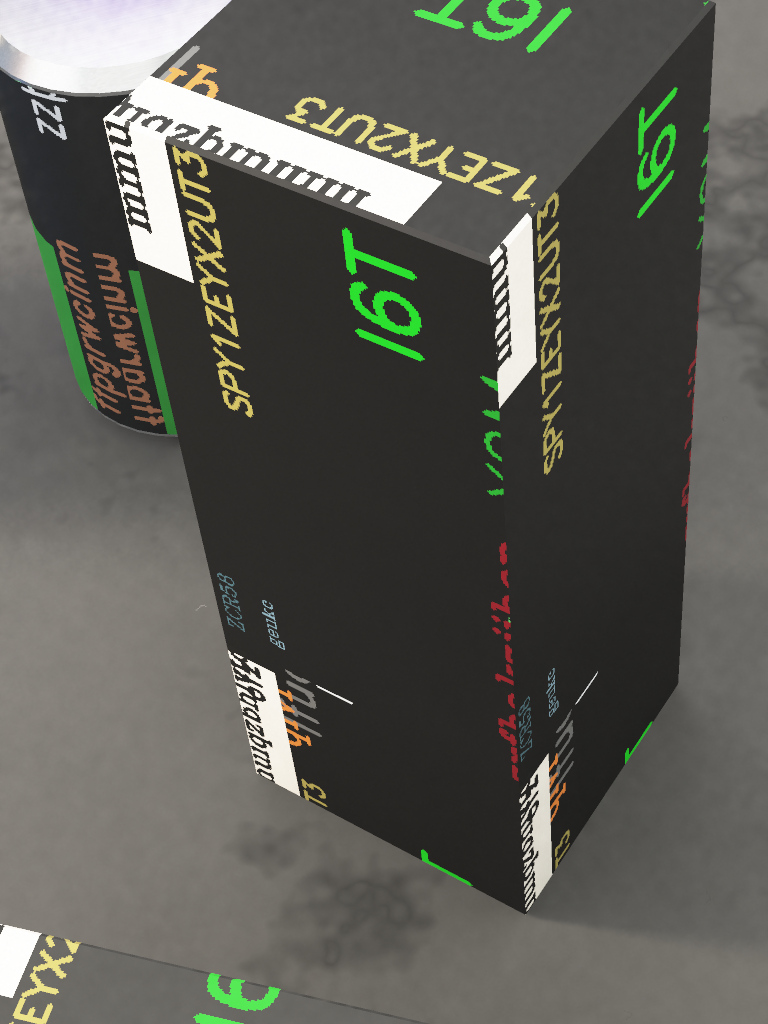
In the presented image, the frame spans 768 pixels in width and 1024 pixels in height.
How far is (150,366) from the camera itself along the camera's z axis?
51.5 centimetres

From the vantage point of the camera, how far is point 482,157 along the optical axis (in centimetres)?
30.7

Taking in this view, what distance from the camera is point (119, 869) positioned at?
45.5 centimetres

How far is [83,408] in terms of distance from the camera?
21.65 inches

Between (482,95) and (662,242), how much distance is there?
1.99 inches

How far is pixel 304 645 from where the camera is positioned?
0.409 meters

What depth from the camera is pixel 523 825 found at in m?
0.412

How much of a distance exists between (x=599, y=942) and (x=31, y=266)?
0.891 ft

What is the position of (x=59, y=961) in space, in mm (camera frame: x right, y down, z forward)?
(-60, 83, 371)

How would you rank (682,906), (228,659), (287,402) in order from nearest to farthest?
1. (287,402)
2. (682,906)
3. (228,659)

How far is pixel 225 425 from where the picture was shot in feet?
1.202

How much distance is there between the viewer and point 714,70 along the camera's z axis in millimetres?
622

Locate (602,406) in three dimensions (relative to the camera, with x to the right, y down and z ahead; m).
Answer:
(0.039, -0.019, 0.356)

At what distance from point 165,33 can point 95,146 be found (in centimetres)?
3.0

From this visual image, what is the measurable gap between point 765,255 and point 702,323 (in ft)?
0.107

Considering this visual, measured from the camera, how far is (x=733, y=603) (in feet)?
1.606

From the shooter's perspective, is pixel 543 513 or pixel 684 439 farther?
pixel 684 439

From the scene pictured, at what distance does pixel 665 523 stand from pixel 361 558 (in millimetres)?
77

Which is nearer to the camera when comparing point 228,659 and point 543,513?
point 543,513

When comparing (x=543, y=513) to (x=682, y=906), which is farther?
(x=682, y=906)

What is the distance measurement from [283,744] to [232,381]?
0.120 meters

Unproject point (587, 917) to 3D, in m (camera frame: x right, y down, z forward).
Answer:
(0.044, 0.088, 0.438)

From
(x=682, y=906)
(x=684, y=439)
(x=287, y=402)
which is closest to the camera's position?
(x=287, y=402)
